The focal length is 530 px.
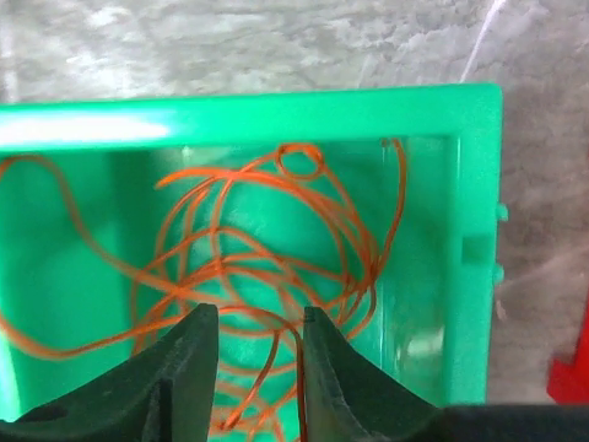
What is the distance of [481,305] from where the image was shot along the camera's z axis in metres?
0.12

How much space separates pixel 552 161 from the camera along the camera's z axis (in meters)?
0.19

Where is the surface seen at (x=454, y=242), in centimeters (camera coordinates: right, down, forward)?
(3.5, 0.5, 11.8)

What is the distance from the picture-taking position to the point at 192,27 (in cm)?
18.4

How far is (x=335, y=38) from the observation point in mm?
185

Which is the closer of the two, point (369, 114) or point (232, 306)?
point (369, 114)

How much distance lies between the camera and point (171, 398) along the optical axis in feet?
0.26

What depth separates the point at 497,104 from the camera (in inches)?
4.41

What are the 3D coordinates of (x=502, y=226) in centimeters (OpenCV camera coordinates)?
(7.6, 0.2, 19.8)

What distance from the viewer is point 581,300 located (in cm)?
20.4

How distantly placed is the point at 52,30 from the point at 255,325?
0.13 m

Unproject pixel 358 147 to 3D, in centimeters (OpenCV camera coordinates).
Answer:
(2.3, -2.6, 19.0)

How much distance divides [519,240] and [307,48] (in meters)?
0.10

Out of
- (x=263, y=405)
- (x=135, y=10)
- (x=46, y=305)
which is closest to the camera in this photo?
(x=46, y=305)

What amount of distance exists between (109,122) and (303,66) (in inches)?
3.63

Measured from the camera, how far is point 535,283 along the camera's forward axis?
202 millimetres

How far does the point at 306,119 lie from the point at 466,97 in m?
0.03

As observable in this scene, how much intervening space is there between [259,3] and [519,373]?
0.554 ft

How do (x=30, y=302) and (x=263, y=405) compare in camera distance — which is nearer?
(x=30, y=302)

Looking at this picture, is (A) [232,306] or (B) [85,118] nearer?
(B) [85,118]

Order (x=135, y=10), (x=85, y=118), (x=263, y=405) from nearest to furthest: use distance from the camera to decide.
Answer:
(x=85, y=118), (x=135, y=10), (x=263, y=405)

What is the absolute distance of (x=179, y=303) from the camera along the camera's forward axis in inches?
7.72

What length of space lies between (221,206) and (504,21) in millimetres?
116
